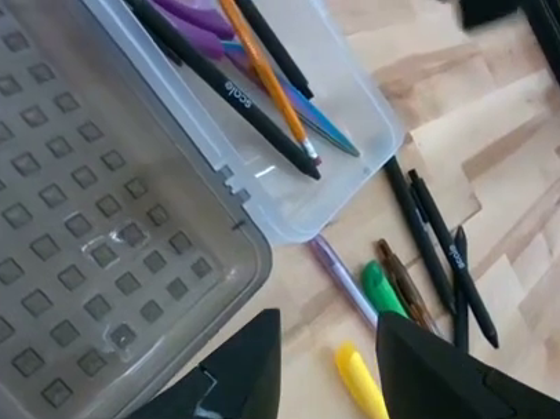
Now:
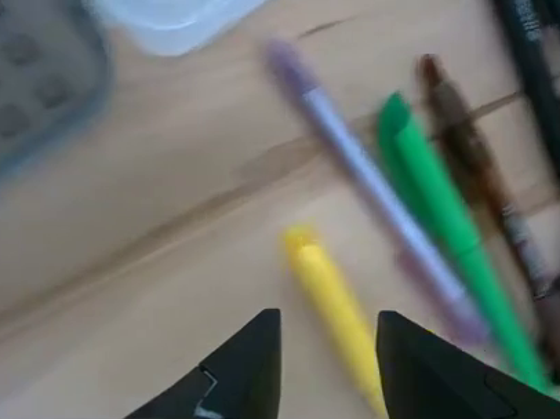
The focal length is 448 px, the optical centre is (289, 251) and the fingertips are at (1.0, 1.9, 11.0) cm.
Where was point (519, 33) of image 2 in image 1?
[417, 227]
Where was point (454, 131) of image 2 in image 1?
[399, 278]
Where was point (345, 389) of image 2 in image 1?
out of view
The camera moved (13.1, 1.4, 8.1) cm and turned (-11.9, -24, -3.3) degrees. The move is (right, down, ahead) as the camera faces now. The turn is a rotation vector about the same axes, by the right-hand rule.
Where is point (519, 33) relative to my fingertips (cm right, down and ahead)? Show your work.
Same point in image 1: (417, 227)
Lens distortion: small
Without the rotation = (417, 227) rotated by (11.9, 24, 3.3) degrees = (680, 127)
Shift in x = 680 - 519 = 161 px
Pixels from centre = 680 - 289 = 391 px
Depth = (focal length * move right - pixels from centre * move ahead) / shift = (448 * 13.1 - 391 * 8.1) / 161 = (5868.8 - 3167.1) / 161 = 2701.7 / 161 = 16.8 cm
Right of the camera = (x - centre x) * depth / focal length = (519 - 289) * 16.8 / 448 = 8.6 cm
Down from the camera = (y - centre y) * depth / focal length = (33 - 251) * 16.8 / 448 = -8.2 cm
Offset = (right, down, depth) - fingertips = (8.6, -8.2, 16.8) - (1.0, 1.9, 11.0) = (7.6, -10.1, 5.8) cm
Would the fingertips close on that exact spot? no
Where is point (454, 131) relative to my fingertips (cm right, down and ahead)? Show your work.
Same point in image 1: (399, 278)
Lens distortion: small
Without the rotation = (399, 278) rotated by (11.9, 24, 3.3) degrees = (640, 193)
Shift in x = 640 - 454 = 186 px
Pixels from centre = 640 - 289 = 351 px
Depth = (focal length * move right - pixels from centre * move ahead) / shift = (448 * 13.1 - 351 * 8.1) / 186 = (5868.8 - 2843.1) / 186 = 3025.7 / 186 = 16.3 cm
Right of the camera = (x - centre x) * depth / focal length = (454 - 289) * 16.3 / 448 = 6.0 cm
Down from the camera = (y - centre y) * depth / focal length = (131 - 251) * 16.3 / 448 = -4.4 cm
Offset = (right, down, depth) - fingertips = (6.0, -4.4, 16.3) - (1.0, 1.9, 11.0) = (5.0, -6.3, 5.3) cm
Would the fingertips close on that exact spot? no
